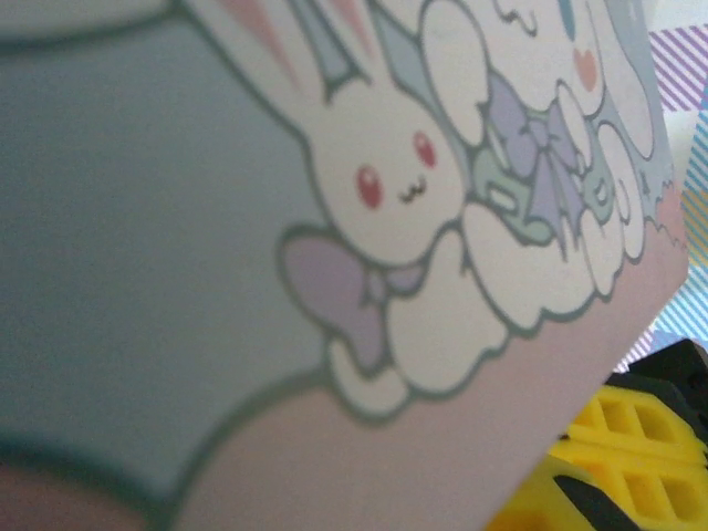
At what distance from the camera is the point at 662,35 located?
49.2 cm

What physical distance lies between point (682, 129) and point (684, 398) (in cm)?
50.2

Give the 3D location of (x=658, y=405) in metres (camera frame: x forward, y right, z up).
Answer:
(0.125, 0.090, -0.040)

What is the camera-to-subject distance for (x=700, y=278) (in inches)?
20.06

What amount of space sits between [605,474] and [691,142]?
543 mm

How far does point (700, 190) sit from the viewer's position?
1.623ft

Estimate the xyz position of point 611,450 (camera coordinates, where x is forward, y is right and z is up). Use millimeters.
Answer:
(111, 68, -47)

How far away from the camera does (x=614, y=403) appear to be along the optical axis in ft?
0.400

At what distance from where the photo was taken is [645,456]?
11.2cm

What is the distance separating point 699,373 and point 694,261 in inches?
18.46

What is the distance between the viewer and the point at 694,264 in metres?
0.512

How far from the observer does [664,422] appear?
121mm

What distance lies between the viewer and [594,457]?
10.8cm

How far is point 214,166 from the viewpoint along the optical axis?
0.123 feet

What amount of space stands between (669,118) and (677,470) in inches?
21.12

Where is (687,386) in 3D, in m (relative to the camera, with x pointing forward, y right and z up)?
(0.147, 0.116, -0.041)
